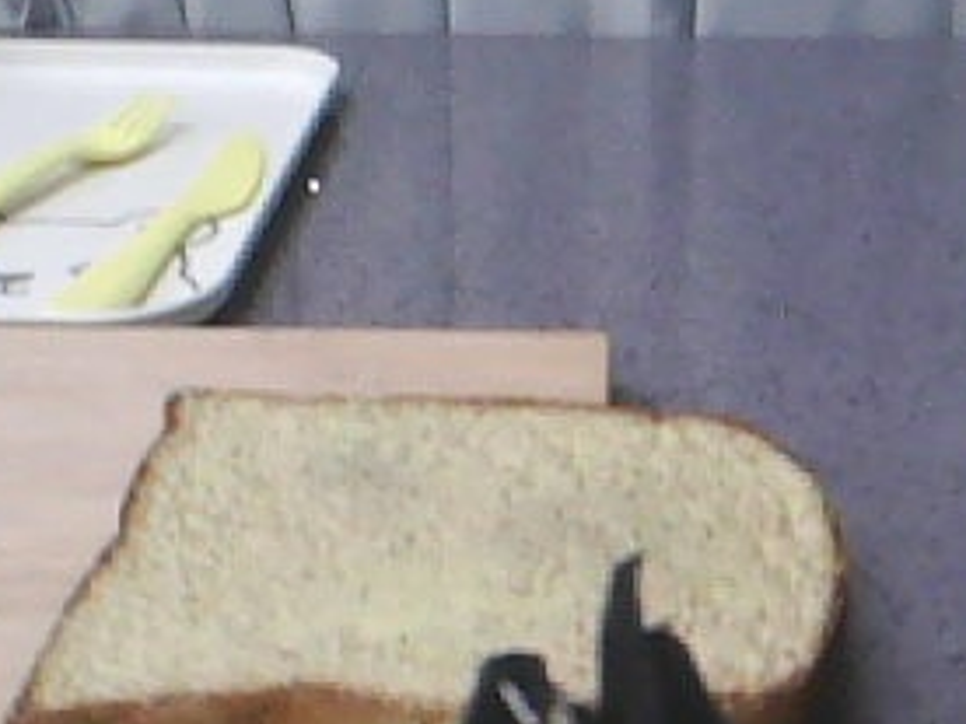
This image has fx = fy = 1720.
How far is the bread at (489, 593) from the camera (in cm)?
31.3
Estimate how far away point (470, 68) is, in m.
0.740
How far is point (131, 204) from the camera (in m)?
0.580
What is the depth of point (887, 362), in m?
0.477
